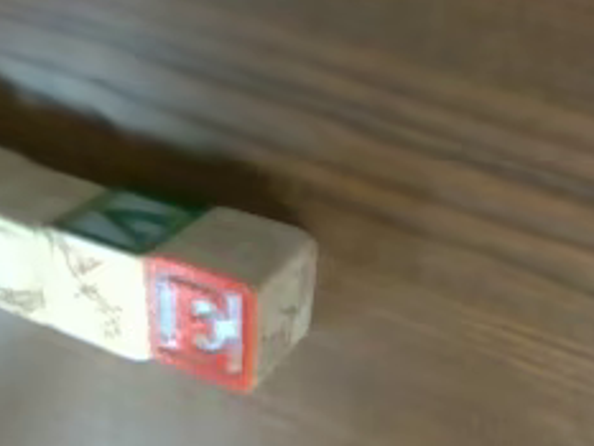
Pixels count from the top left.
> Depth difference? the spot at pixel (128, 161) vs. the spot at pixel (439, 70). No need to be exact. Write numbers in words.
five centimetres
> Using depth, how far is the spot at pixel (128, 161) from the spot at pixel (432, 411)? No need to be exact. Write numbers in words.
ten centimetres
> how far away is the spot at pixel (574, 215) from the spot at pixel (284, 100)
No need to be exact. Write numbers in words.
seven centimetres
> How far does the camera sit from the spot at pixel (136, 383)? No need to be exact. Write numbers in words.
twenty-five centimetres
